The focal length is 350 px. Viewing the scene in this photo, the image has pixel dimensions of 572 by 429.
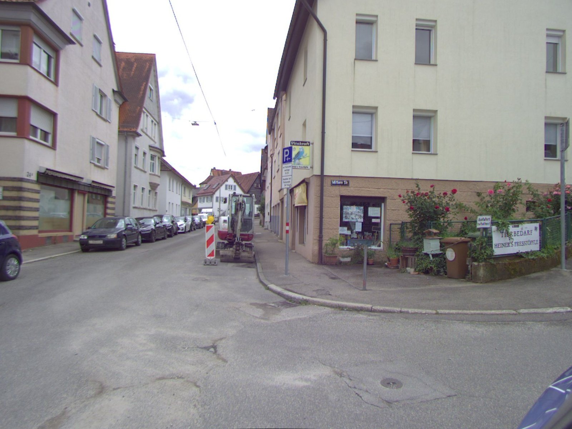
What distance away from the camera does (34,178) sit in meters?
14.7

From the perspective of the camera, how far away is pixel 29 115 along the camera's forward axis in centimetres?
1438

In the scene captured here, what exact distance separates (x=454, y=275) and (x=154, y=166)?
3037cm

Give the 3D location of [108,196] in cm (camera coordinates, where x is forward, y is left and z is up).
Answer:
(2283, 1159, 113)

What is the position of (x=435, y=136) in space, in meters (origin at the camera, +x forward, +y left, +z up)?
(12.49, -5.19, 2.62)

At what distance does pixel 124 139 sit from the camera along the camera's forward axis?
2719cm

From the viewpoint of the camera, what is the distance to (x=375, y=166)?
39.2ft

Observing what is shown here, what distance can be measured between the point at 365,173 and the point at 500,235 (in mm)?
4910

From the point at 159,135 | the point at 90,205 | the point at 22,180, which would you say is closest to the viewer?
the point at 22,180

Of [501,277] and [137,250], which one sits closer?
[501,277]

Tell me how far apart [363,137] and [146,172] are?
2143cm

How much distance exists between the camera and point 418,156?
39.8ft

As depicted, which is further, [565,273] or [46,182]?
[46,182]

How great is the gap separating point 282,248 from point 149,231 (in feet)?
26.2

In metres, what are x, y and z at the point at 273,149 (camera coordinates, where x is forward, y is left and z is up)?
(34.88, 1.21, 6.16)

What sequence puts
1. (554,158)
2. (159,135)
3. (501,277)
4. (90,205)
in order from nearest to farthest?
(501,277)
(554,158)
(90,205)
(159,135)

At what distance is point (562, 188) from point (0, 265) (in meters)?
14.4

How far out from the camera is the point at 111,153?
2306cm

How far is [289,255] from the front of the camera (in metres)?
13.6

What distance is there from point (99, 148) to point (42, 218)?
275 inches

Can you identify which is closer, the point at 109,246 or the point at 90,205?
the point at 109,246

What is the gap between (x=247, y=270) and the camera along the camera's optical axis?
10413mm

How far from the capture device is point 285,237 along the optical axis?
19.9 meters
